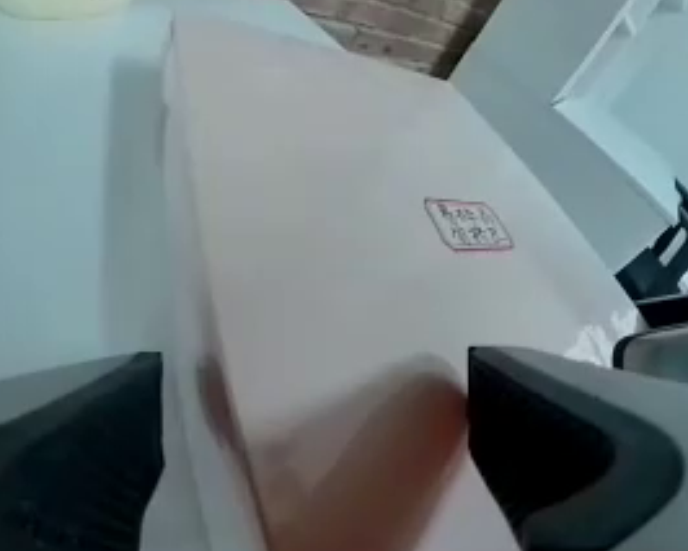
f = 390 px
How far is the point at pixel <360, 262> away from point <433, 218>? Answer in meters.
~0.040 meters
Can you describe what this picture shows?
A close-up from between two dark gripper jaws shows a large pale, flat-sided object with a small red-outlined label bearing characters, with white surfaces and a patch of brickwork behind it.
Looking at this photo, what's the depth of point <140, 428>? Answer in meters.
~0.087 meters
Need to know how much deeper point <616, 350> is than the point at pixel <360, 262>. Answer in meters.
~0.032 meters
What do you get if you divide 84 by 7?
84 divided by 7 is 12.
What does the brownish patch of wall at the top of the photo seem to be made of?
Brick, or something that looks like it.
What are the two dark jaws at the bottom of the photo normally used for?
They are used for gripping and holding objects.
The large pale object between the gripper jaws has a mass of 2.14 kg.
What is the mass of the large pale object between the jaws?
Its mass is 2.14 kg.
